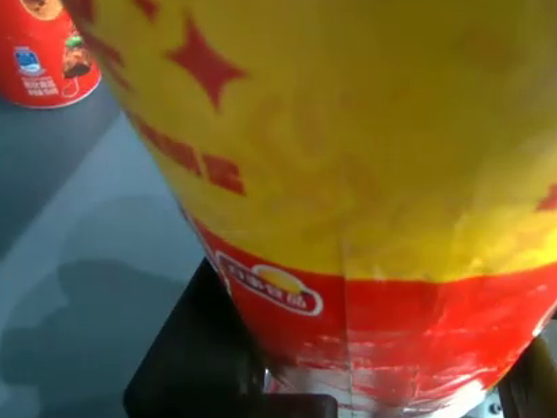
### camera distance: the spot at (33, 142) less than the spot at (108, 287)? Format: JSON
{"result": false}

### camera distance: the spot at (112, 406) less than the spot at (86, 135)? Format: JSON
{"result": true}

### Is the gap between the camera and the spot at (23, 188) smaller than 8 inches? Format: JSON
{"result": false}

